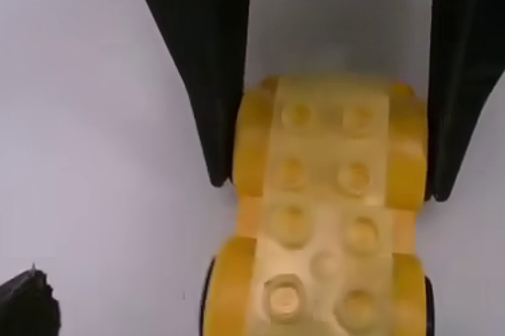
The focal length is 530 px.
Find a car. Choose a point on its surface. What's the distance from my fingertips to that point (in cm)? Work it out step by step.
Where the fingertips would meet: at (284, 302), depth ≈ 9.5 cm
Car: at (324, 229), depth ≈ 13.1 cm
Ahead = object depth - fingertip depth = 13.1 - 9.5 = 3.6 cm
Right of the fingertips ≈ 1.0 cm
Down from the fingertips ≈ -0.5 cm
Straight-line distance = √(ahead² + right² + down²) = √(3.6² + 1.0² + (-0.5)²) = 3.8 cm
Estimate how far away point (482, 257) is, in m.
0.161
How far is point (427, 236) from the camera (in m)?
0.165
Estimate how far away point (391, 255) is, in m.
0.129
